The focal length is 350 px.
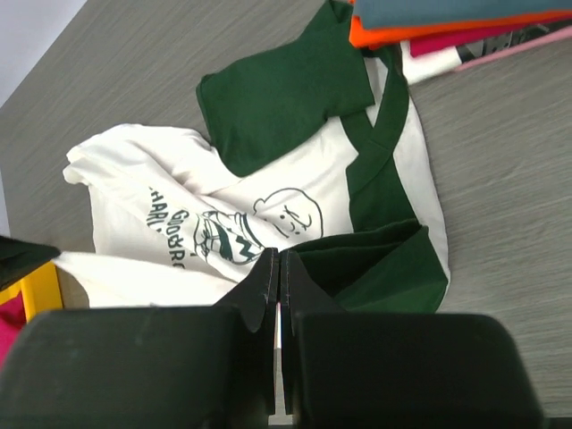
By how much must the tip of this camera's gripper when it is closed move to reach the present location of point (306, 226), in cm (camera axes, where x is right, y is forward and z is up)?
(2.2, 21.9, 0.5)

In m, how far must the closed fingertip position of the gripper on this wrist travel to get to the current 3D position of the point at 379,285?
0.13

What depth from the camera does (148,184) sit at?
49.6 centimetres

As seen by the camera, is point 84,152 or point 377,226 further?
point 84,152

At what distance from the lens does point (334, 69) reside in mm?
320

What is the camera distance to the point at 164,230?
0.48 m

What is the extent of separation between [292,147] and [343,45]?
0.11 metres

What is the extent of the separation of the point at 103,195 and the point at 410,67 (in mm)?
498

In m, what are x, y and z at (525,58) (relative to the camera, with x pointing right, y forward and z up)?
(0.183, 0.266, 0.120)

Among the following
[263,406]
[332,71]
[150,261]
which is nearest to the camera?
[263,406]

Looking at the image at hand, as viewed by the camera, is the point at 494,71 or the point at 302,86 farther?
the point at 302,86

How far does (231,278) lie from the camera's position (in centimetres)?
40.9

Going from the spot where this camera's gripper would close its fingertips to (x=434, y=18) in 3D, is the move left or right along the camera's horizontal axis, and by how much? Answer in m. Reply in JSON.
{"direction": "right", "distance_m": 0.096}

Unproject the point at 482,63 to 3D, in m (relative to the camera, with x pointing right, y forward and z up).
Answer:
(0.158, 0.281, 0.123)

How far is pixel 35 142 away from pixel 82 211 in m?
0.23

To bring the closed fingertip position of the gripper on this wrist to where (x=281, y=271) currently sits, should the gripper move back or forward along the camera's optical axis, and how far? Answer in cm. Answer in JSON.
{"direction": "back", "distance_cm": 3.6}

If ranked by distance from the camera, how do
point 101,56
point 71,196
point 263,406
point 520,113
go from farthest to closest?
point 71,196 → point 101,56 → point 520,113 → point 263,406

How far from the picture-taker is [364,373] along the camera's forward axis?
0.03m

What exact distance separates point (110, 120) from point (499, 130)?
1.762ft

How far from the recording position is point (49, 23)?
2.084 ft

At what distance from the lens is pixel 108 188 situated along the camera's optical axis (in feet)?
1.82

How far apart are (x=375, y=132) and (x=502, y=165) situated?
10.5cm

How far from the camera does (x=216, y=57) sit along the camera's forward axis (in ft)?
1.42

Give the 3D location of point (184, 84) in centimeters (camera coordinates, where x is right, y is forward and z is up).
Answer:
(-13.7, 46.4, 17.3)

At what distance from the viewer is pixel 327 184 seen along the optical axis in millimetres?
355

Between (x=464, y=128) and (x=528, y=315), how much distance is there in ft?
0.51

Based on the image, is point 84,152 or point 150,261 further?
point 84,152
